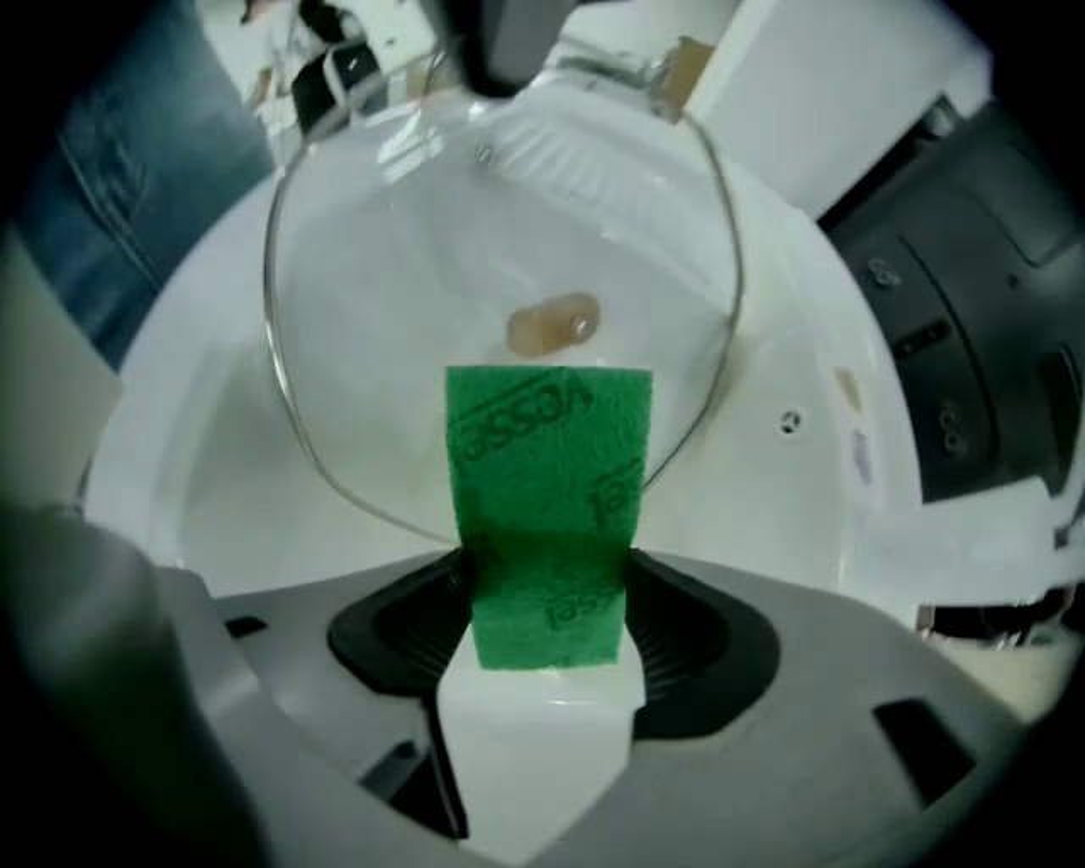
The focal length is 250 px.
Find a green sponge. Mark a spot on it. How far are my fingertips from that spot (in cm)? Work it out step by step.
Where the fingertips would meet: pixel (527, 547), depth ~ 10.7 cm
Green sponge: pixel (546, 494), depth ~ 8.8 cm
Forward = object depth - fingertip depth = 8.8 - 10.7 = -1.9 cm
Right of the fingertips ~ 0.8 cm
Down from the fingertips ~ -2.9 cm
Distance = sqrt(forward**2 + right**2 + down**2) = sqrt((-1.9)**2 + 0.8**2 + (-2.9)**2) = 3.6 cm
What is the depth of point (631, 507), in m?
0.089
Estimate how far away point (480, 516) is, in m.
0.089
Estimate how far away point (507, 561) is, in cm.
9.1
